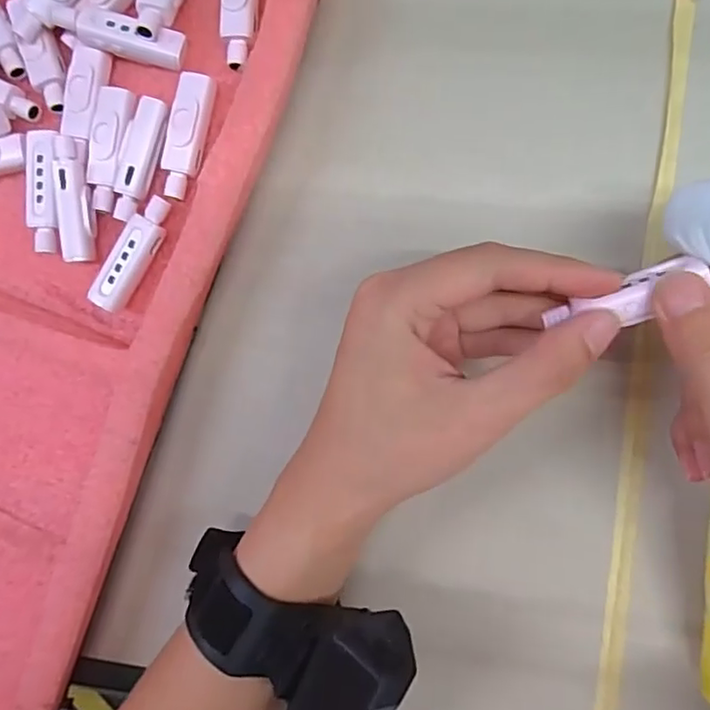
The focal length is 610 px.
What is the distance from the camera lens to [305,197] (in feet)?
0.949

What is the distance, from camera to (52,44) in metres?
0.286

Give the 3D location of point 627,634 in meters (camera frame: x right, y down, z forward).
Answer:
(0.121, 0.123, 0.271)

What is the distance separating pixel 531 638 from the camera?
0.908 ft

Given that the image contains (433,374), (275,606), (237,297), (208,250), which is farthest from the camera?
(237,297)

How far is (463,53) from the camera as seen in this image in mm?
286

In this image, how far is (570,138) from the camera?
28.0 cm

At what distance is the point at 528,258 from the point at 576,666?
0.618 feet

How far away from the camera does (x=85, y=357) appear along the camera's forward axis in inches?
11.10

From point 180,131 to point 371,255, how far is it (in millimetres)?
103

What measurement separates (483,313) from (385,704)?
14.5cm

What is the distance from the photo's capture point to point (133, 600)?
1.001 feet

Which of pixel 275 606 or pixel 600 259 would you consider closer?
pixel 275 606

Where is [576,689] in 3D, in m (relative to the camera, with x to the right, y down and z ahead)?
(0.099, 0.149, 0.274)

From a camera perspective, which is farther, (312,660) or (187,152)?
(187,152)

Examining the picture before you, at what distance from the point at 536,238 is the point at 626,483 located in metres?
0.119

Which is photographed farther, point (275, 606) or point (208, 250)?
point (208, 250)

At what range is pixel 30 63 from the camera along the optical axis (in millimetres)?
285

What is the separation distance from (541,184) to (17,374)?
26.4 centimetres

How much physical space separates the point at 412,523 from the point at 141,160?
0.207 metres

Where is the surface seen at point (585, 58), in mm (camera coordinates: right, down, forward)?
(109, -139, 278)

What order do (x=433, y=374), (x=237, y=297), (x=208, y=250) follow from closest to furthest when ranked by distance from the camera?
1. (x=433, y=374)
2. (x=208, y=250)
3. (x=237, y=297)

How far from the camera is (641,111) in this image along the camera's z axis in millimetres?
271
